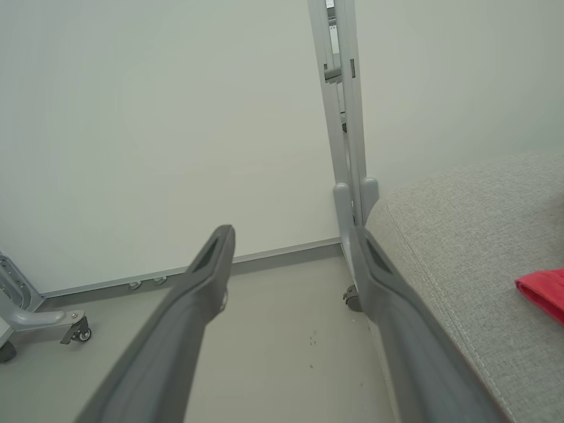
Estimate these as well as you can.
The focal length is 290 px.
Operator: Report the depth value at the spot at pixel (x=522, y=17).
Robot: Roughly 0.536 meters.
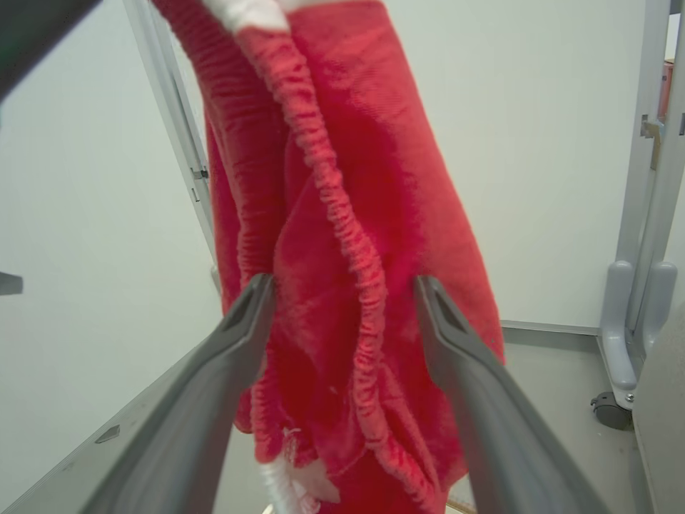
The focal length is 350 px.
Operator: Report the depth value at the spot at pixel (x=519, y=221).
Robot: Roughly 0.718 meters.
